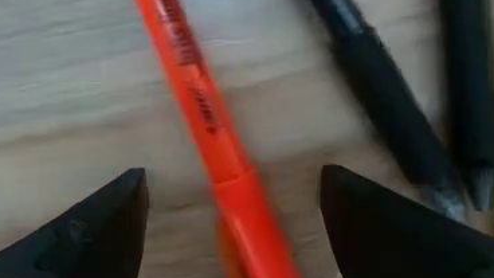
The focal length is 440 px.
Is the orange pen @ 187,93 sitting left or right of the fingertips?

left

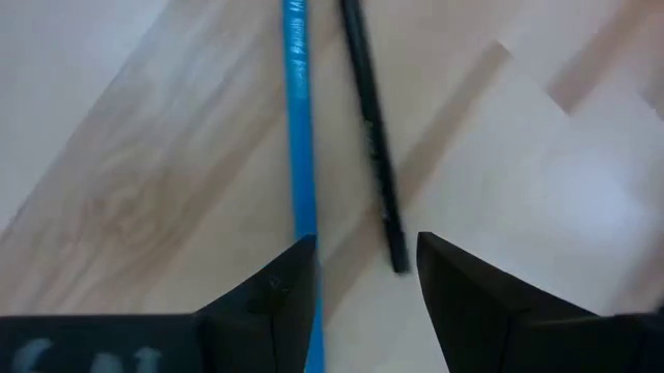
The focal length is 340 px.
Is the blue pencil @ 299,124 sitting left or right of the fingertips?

left

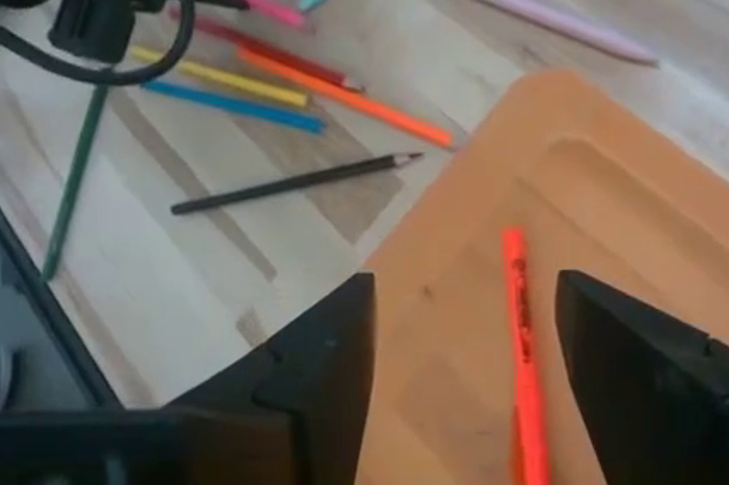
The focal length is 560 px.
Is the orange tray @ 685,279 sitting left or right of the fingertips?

right

